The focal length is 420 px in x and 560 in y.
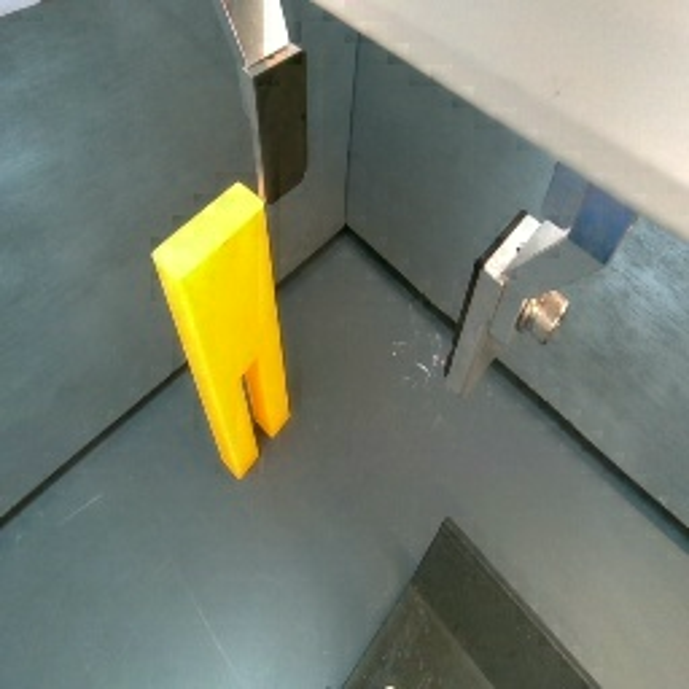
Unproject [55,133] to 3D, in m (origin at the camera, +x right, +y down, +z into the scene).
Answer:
(-0.192, -0.110, 0.285)

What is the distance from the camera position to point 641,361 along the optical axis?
28.8 cm

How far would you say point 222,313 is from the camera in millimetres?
210

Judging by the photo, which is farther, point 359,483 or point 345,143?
point 345,143

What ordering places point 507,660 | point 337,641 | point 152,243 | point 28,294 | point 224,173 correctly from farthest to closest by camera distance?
point 224,173
point 152,243
point 28,294
point 337,641
point 507,660

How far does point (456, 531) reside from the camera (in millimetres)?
247

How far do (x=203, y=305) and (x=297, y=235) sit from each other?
20.3 cm

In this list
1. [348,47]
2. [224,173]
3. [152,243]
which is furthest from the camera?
[348,47]

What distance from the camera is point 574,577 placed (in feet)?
0.885

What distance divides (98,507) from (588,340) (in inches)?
14.15

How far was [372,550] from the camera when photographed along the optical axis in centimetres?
27.7

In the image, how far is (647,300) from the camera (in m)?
0.287

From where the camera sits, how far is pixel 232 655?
24.8 cm

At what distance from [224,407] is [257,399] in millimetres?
44

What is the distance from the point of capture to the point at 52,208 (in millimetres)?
286

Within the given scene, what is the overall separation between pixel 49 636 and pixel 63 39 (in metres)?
0.292

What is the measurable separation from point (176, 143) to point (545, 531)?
34.3 cm

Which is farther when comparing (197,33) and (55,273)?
(197,33)

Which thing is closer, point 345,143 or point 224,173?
point 224,173

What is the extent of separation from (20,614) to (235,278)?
21.4 cm

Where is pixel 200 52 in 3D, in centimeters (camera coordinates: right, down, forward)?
(-10.8, -17.6, 33.2)

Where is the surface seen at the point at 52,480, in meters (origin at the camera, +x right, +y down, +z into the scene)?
(-0.203, 0.071, 0.298)

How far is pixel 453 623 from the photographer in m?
0.247
